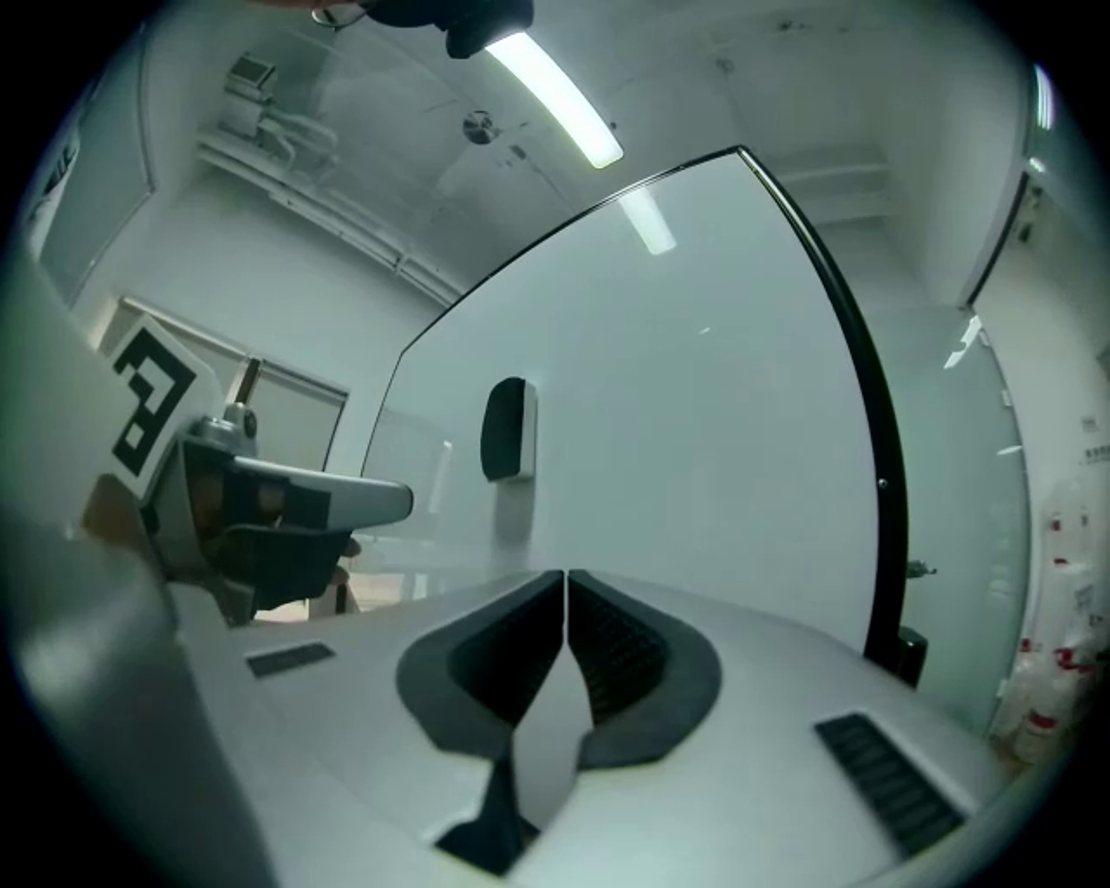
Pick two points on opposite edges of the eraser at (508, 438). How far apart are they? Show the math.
Physical size: about 10.8 cm
Opposite edges: (507, 480), (510, 377)
Size in the image = sqrt((510 - 507)^2 + (480 - 377)^2) = 103 px
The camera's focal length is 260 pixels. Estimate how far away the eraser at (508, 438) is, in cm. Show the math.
Distance = focal length * physical size / size in the image = 260 * 10.8 / 103 = 27.3 cm
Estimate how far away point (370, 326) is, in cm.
174.7
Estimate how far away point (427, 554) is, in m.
0.354
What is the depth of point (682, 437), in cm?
18.2
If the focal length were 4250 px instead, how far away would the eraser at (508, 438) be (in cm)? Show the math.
Distance = focal length * physical size / size in the image = 4250 * 10.8 / 103 = 445.6 cm
